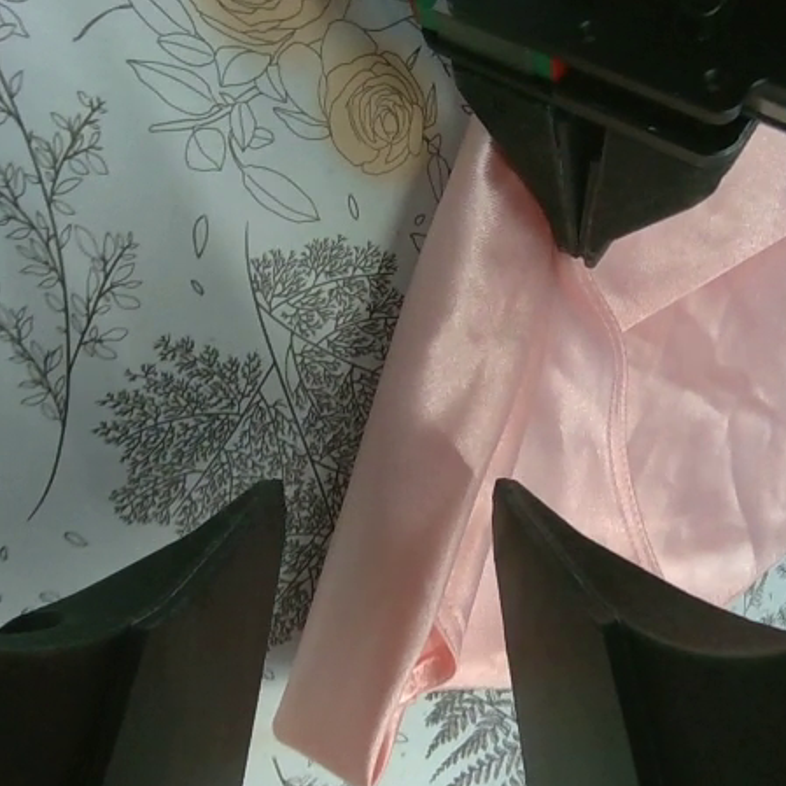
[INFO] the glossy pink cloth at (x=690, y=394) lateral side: right
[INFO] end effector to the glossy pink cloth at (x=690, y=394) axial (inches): 3.2
